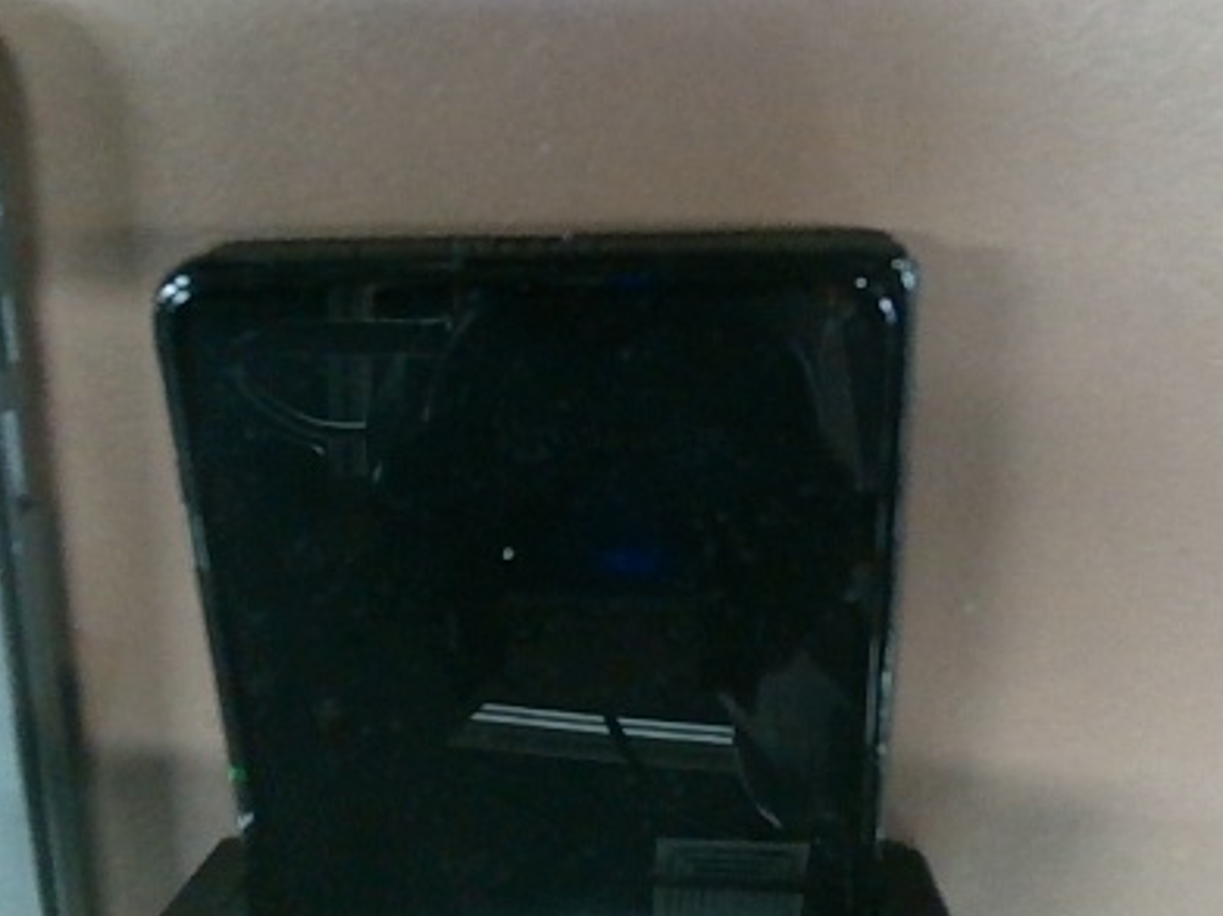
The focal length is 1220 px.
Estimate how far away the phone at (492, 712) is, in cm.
12.6
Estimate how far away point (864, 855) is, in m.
0.130
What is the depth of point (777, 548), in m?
0.116
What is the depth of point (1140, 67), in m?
0.113
